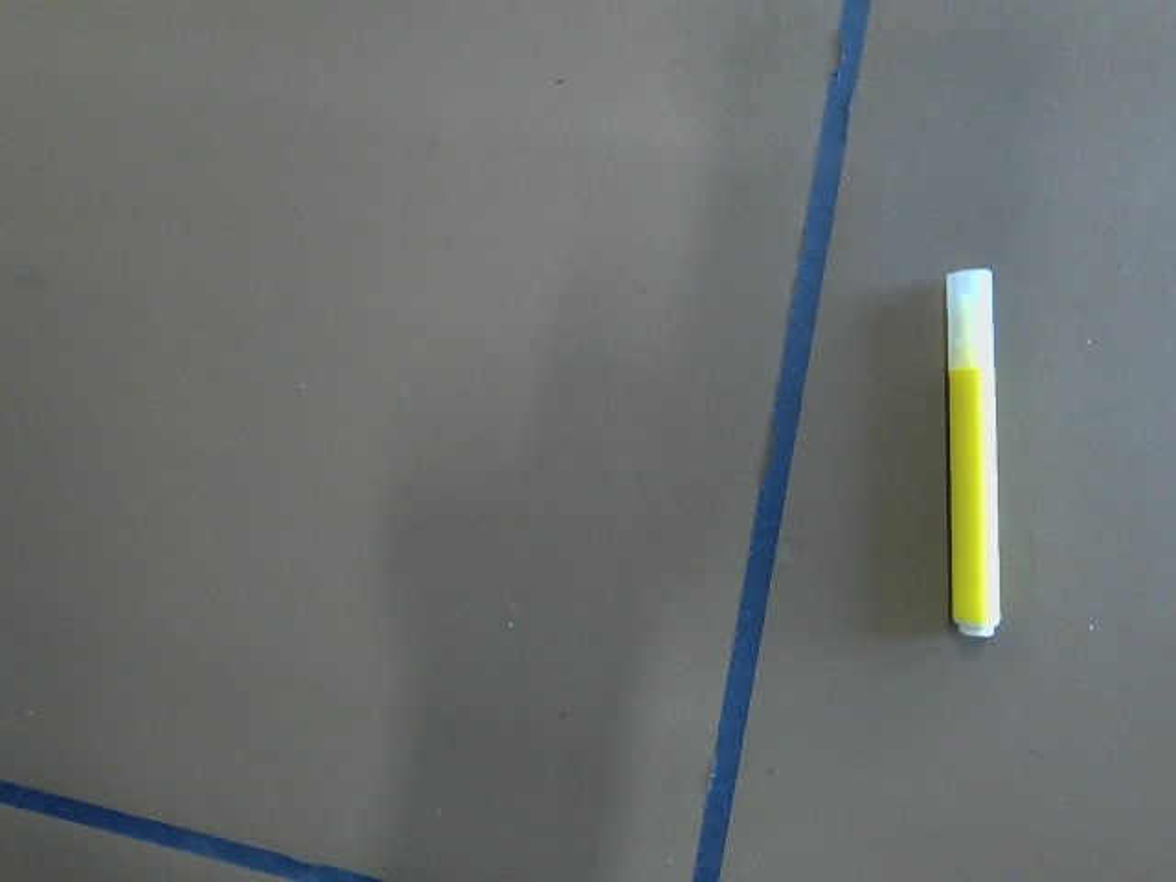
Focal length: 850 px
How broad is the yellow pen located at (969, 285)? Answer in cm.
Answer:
Around 1.7 cm.
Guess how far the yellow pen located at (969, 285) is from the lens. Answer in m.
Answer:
Around 0.309 m.
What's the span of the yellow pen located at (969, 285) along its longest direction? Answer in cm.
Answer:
Around 13.3 cm.
